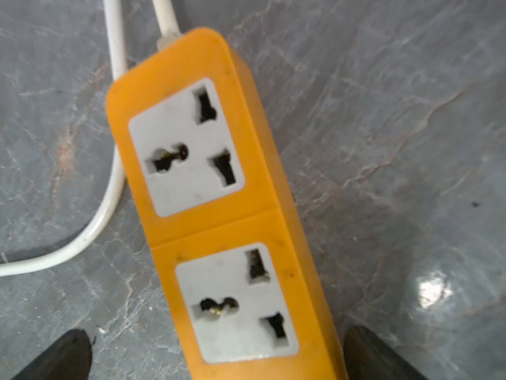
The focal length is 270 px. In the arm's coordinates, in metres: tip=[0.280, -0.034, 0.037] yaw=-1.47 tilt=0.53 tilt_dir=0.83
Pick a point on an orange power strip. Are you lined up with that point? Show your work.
Orange power strip: at (186, 114)
Going straight down, the gripper lands at: (213, 340)
Gap right in the picture: about -0.007 m
Gap up in the picture: about 0.073 m
Picture right, in the arm's axes = (cos(yaw), sin(yaw)) = (cos(-1.47), sin(-1.47)) = (0.101, -0.995)
Picture up, in the arm's axes = (-sin(yaw), cos(yaw)) = (0.995, 0.101)
Move = gap right * picture right + gap up * picture up = -0.007 * (0.101, -0.995) + 0.073 * (0.995, 0.101) = (0.072, 0.014) m
New position = tip + move = (0.280, -0.034) + (0.072, 0.014) = (0.352, -0.020) m
Length of the move = sqrt(0.072^2 + 0.014^2) = 0.073 m
Lined up (within 0.02 m)? 0.073 >= 0.02, so no
